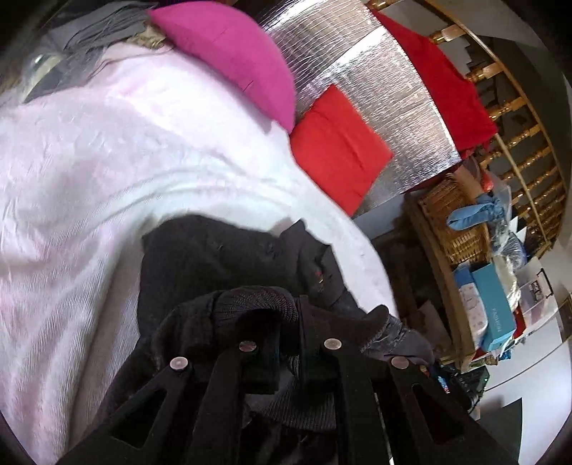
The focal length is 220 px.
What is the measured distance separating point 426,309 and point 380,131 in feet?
2.828

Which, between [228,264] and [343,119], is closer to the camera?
[228,264]

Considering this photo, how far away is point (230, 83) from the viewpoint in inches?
14.14

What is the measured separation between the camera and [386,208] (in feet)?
3.523

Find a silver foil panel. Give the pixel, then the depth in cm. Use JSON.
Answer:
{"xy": [358, 82], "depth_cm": 65.2}

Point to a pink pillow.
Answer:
(232, 54)

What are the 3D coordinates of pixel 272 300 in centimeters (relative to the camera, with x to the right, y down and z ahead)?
(-0.5, 2.6, 10.4)

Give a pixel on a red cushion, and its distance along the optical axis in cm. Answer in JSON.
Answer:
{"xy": [340, 147], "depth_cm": 72.7}

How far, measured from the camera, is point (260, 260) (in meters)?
0.270

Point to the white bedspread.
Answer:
(89, 172)

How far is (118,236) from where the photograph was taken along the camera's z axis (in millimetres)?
171

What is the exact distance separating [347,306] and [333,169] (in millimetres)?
505

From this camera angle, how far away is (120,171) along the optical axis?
20.1 cm

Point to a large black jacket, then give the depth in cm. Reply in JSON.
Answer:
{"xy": [222, 254], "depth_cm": 22.7}

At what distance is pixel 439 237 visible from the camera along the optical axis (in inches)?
27.91

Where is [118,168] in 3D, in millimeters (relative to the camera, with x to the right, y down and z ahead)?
(-201, -95, 200)

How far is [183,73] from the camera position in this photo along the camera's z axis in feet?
0.989

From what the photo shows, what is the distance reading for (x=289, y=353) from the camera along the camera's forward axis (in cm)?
10.2

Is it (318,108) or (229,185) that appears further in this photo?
(318,108)

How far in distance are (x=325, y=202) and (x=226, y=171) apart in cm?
35.7

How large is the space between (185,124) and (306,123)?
0.457 metres

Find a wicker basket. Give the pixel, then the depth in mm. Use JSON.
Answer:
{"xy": [439, 206], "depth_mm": 732}

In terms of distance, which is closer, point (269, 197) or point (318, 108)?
point (269, 197)
